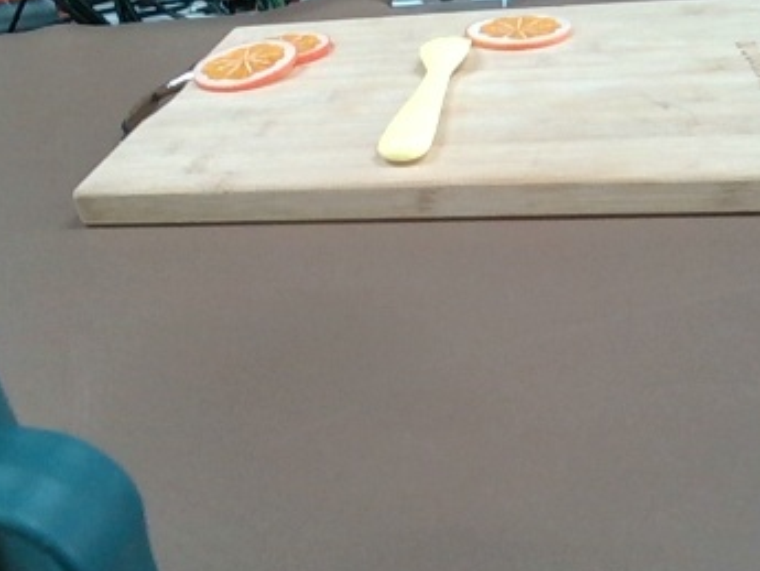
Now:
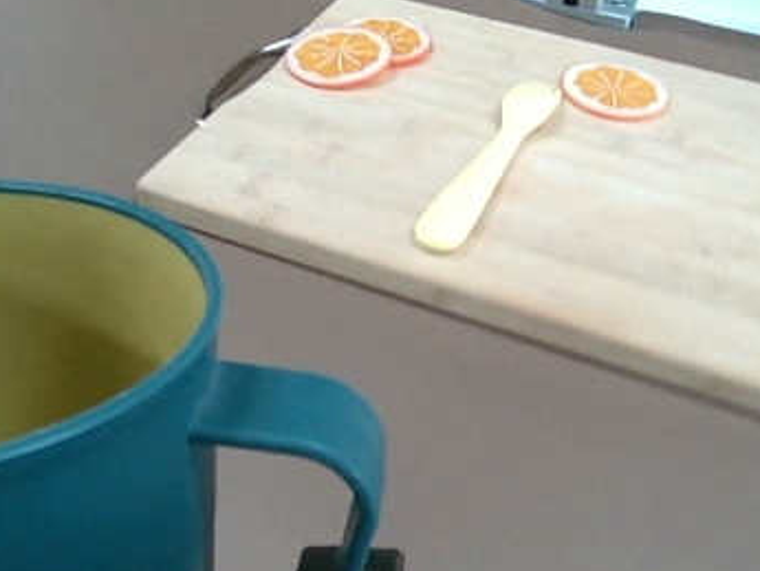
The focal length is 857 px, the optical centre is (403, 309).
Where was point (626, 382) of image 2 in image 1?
[640, 222]
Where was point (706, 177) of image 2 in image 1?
[635, 62]
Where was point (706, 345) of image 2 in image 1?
[704, 162]
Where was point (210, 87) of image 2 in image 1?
[121, 121]
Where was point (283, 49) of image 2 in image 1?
[186, 78]
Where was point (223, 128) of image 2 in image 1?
[149, 137]
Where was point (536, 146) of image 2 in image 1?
[465, 79]
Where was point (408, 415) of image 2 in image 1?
[434, 299]
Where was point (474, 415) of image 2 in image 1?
[503, 282]
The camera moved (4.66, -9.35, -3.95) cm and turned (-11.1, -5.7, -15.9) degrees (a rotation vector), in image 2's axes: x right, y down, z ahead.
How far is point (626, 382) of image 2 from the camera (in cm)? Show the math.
Same point in image 1: (640, 222)
Lens distortion: small
Corrected for the turn = (640, 222) rotated by (11.1, 5.7, 15.9) degrees = (783, 131)
Shift in y = 131 - 382 = -251 px
Pixels from centre = 131 - 309 = -178 px
Depth = (focal length * move down - pixels from centre * move ahead) / shift = (857 * (-9.35) - (-178) * (-3.95)) / (-251) = (-8012.95 - 703.1) / (-251) = -8716.05 / (-251) = 34.7 cm
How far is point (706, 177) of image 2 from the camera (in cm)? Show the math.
Same point in image 1: (635, 62)
Lens distortion: small
Corrected for the turn = (635, 62) rotated by (11.1, 5.7, 15.9) degrees = (840, -46)
Shift in y = -46 - 177 = -223 px
Pixels from centre = -46 - 309 = -355 px
Depth = (focal length * move down - pixels from centre * move ahead) / shift = (857 * (-9.35) - (-355) * (-3.95)) / (-223) = (-8012.95 - 1402.25) / (-223) = -9415.2 / (-223) = 42.2 cm
